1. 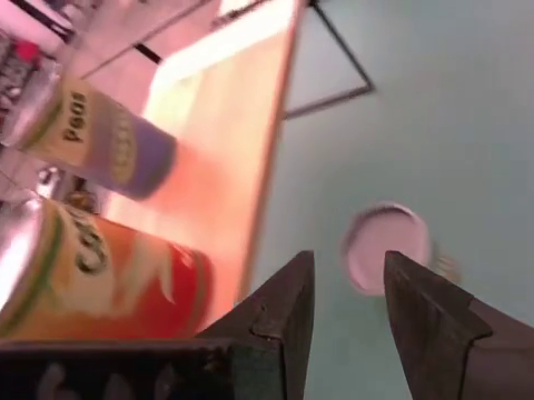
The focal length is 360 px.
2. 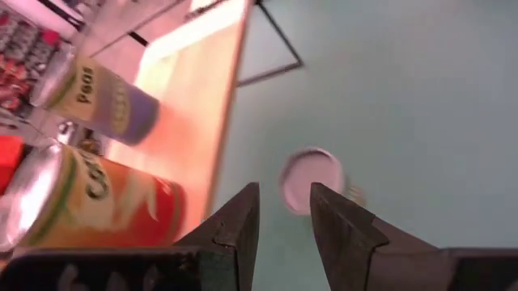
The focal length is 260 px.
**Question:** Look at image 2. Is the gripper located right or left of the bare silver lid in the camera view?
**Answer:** right

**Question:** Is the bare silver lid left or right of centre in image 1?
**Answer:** left

